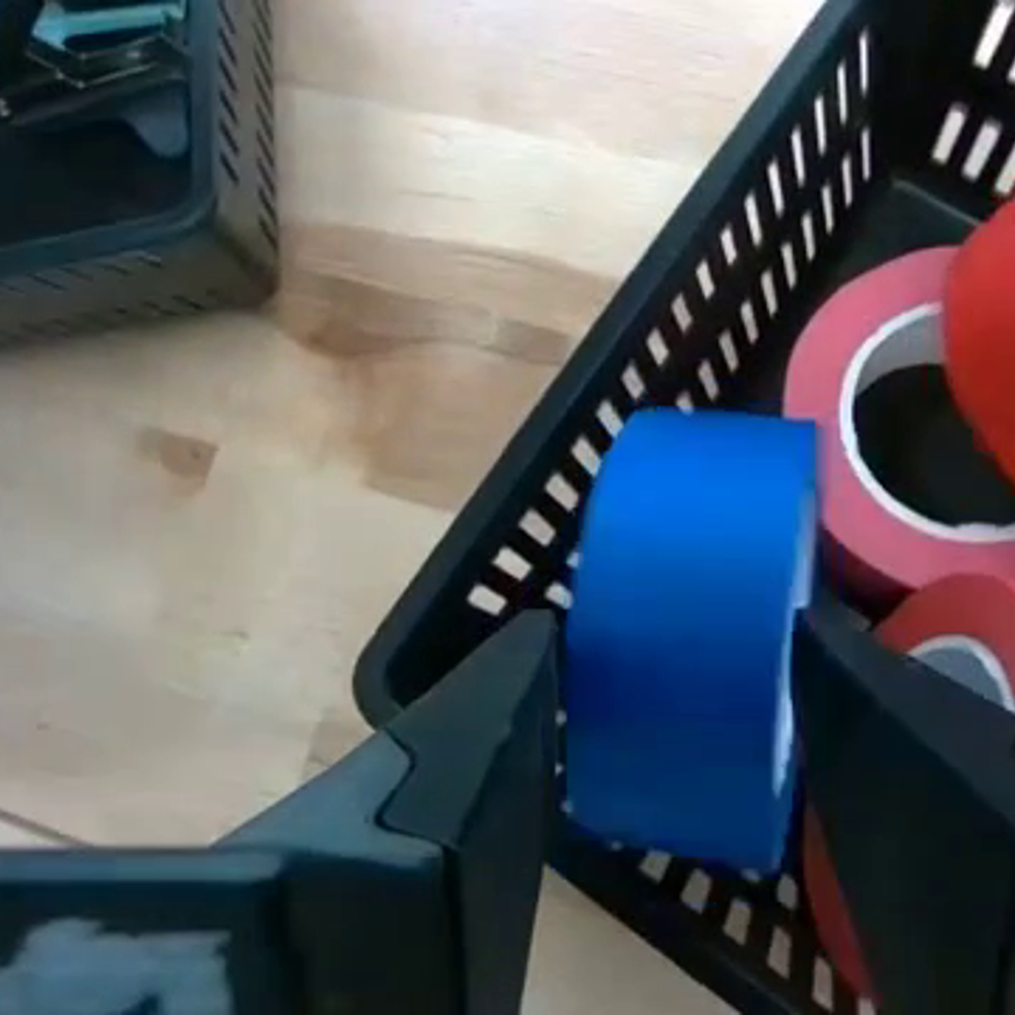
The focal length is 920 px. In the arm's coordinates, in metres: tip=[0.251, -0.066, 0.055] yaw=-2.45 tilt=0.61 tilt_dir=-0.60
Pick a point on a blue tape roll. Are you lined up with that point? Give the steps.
Blue tape roll: at (703, 508)
Going straight down, the gripper lands at: (697, 662)
Error right in the picture ≈ 0.001 m
Error up in the picture ≈ 0.017 m
Picture right, in the arm's axes = (cos(yaw), sin(yaw)) = (cos(-2.45), sin(-2.45)) = (-0.770, -0.638)
Picture up, in the arm's axes = (-sin(yaw), cos(yaw)) = (0.638, -0.770)
Move = error right × picture right + error up × picture up = 0.001 × (-0.770, -0.638) + 0.017 × (0.638, -0.770) = (0.010, -0.014) m
Goal = tip + move = (0.251, -0.066) + (0.010, -0.014) = (0.261, -0.080) m
Distance to move = √(0.010² + (-0.014)²) = 0.017 m
Lined up (within 0.02 m)? 0.017 < 0.02, so yes
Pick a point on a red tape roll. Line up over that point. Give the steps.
Red tape roll: at (872, 336)
Going straight down, the gripper lands at: (697, 662)
Error right in the picture ≈ 0.027 m
Error up in the picture ≈ 0.057 m
Picture right, in the arm's axes = (cos(yaw), sin(yaw)) = (cos(-2.45), sin(-2.45)) = (-0.770, -0.638)
Picture up, in the arm's axes = (-sin(yaw), cos(yaw)) = (0.638, -0.770)
Move = error right × picture right + error up × picture up = 0.027 × (-0.770, -0.638) + 0.057 × (0.638, -0.770) = (0.016, -0.061) m
Goal = tip + move = (0.251, -0.066) + (0.016, -0.061) = (0.267, -0.127) m
Distance to move = √(0.016² + (-0.061)²) = 0.063 m
Already lined up (within 0.02 m)? 0.063 ≥ 0.02, so no
